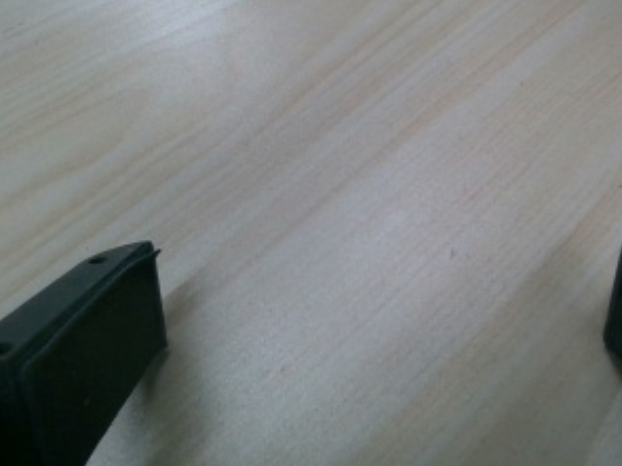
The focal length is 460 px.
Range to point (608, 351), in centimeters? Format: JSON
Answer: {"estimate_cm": 9.5}
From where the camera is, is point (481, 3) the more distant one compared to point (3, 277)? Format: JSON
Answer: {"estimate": true}
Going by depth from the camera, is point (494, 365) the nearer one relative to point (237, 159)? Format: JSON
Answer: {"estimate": true}
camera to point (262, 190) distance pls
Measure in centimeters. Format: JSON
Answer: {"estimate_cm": 11.6}
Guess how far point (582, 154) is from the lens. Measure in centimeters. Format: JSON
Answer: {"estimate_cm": 11.7}
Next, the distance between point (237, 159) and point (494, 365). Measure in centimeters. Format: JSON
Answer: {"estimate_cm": 8.0}
